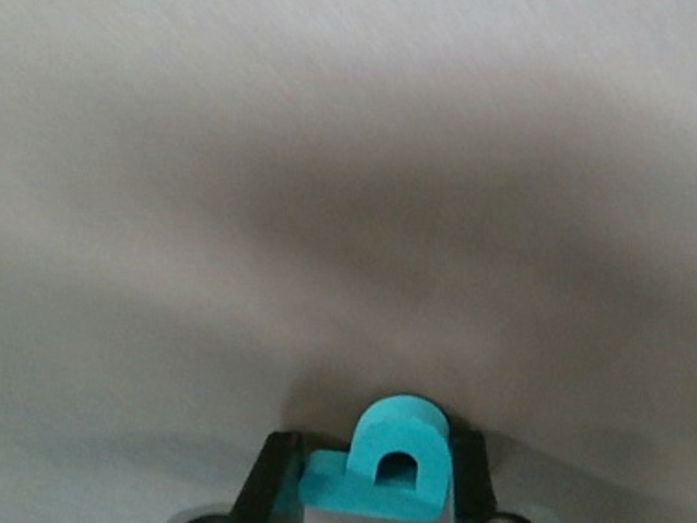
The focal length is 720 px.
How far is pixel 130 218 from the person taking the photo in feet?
0.50

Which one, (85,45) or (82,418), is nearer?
(85,45)

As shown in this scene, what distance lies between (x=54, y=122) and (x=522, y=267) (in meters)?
0.10

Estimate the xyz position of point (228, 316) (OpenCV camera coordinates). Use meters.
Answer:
(-0.025, 0.012, 0.157)

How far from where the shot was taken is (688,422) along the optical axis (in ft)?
0.51

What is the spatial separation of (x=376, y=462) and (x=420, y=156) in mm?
64

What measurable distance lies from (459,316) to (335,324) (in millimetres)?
26

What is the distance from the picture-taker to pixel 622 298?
0.481 feet

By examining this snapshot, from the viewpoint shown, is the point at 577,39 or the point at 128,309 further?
the point at 128,309

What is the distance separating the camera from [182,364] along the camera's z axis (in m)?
0.16

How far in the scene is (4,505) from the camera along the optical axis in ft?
0.59

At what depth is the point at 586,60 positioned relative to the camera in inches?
5.16

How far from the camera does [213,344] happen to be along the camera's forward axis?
0.16 m

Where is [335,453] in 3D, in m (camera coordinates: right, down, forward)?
(-0.002, 0.042, 0.162)

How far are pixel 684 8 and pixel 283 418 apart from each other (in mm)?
119

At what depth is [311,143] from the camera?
0.14m

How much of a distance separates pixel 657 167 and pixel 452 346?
0.06 metres

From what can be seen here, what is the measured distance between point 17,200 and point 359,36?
0.256 ft

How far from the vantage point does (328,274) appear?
151 mm

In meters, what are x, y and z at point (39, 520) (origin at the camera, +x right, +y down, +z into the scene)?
(-0.072, 0.060, 0.180)

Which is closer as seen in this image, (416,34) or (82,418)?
(416,34)
